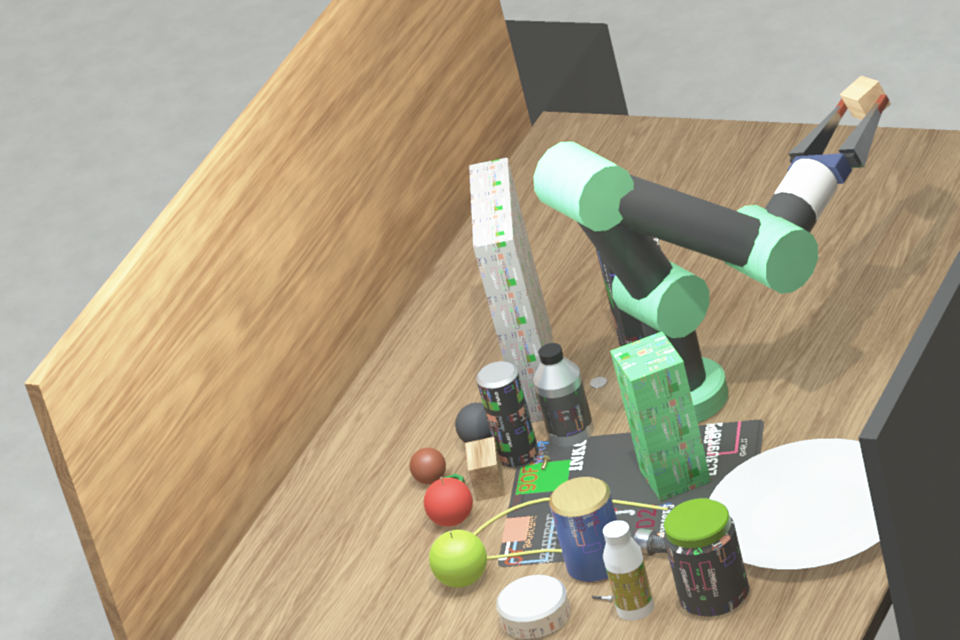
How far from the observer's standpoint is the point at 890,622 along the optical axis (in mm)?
5617

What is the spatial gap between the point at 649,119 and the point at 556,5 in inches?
73.10

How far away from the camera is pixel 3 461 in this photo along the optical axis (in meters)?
6.465

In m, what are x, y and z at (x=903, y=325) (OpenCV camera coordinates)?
(0.540, 0.007, 4.941)

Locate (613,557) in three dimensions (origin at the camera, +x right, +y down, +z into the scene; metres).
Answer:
(0.156, 0.277, 4.525)

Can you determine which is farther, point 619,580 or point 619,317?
point 619,317

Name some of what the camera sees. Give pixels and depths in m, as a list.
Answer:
- block [485, 469]: 4.806 m
- box [509, 273]: 4.817 m

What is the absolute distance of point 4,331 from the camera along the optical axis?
22.306 ft

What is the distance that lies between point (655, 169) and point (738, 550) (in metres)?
0.982

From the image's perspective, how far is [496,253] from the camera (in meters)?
4.800

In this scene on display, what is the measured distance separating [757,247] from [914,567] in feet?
2.211

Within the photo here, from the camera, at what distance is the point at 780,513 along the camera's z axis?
4.670 m

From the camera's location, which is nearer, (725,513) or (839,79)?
(725,513)

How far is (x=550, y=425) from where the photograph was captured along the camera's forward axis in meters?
4.877

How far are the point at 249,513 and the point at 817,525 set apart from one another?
767mm

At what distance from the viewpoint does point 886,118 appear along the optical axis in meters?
6.735

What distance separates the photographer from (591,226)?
464.5 cm

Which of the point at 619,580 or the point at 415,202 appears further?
the point at 415,202
